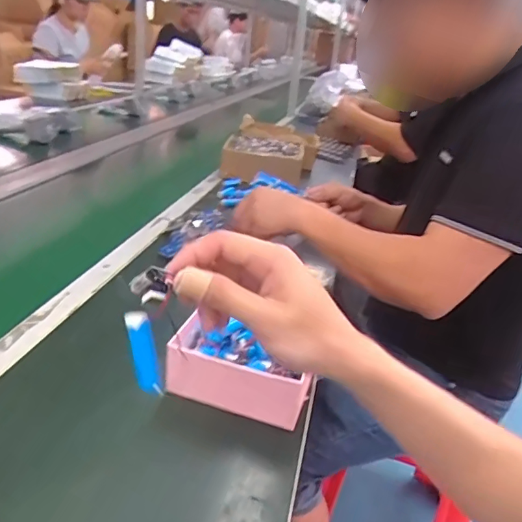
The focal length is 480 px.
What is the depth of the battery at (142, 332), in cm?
30.8
